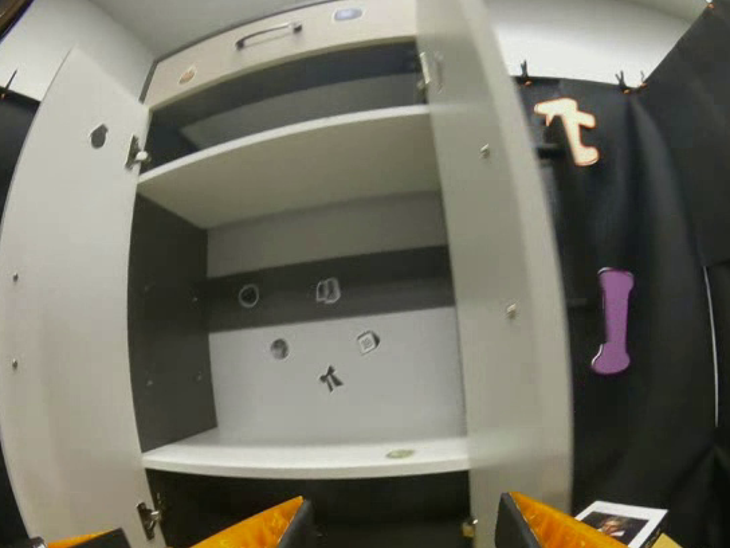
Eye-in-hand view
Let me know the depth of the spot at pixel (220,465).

Approx. 46.9 cm.

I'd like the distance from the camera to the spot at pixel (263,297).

Approx. 86.9 cm.

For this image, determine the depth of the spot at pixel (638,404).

Approx. 85.4 cm.

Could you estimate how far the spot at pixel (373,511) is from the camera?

Approx. 64.9 cm.

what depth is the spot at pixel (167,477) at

Approx. 56.2 cm.

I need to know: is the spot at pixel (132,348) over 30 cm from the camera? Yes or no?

Yes.

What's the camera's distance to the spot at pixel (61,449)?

Approx. 35.8 cm.

